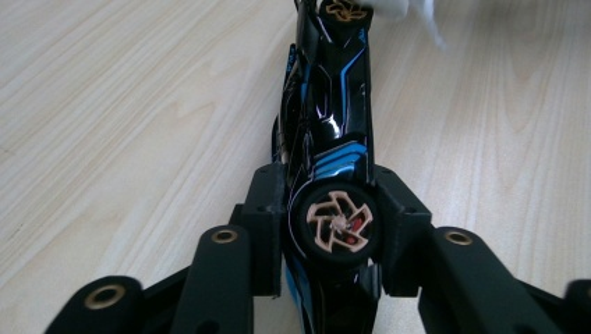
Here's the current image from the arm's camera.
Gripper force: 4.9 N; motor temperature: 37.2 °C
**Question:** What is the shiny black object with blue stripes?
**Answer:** It looks like a toy car lying on its side.

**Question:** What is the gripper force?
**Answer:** The gripper force is 4.9 N.

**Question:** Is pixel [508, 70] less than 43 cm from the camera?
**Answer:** Yep.

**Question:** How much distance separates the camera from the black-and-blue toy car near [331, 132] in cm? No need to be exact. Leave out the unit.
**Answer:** 9

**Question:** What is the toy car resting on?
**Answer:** The toy car is resting on a light wood-grain surface.

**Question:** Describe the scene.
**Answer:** A black gripper reaches over a pale wood-grain surface, with its jaws on either side of a glossy black and blue toy car. The car's wheels have copper-coloured spokes. Something soft and white is partly visible at the top edge.

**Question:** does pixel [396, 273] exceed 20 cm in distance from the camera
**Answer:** Nope.

